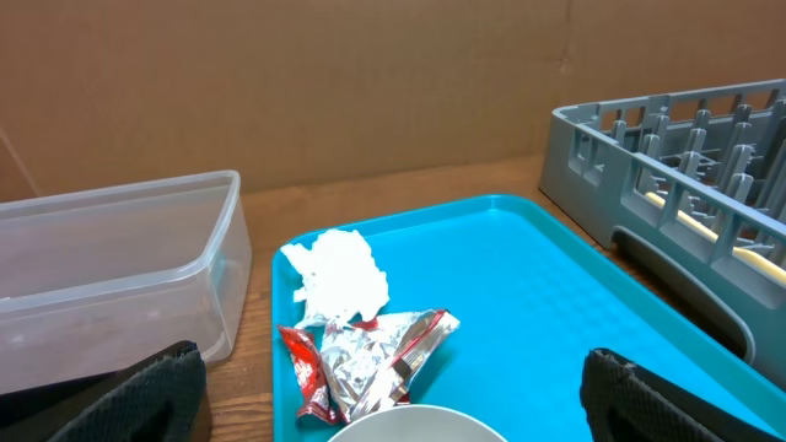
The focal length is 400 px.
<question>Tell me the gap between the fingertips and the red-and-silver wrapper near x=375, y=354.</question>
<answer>7.4 in.</answer>
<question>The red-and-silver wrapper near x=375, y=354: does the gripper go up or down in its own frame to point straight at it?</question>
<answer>Down.</answer>
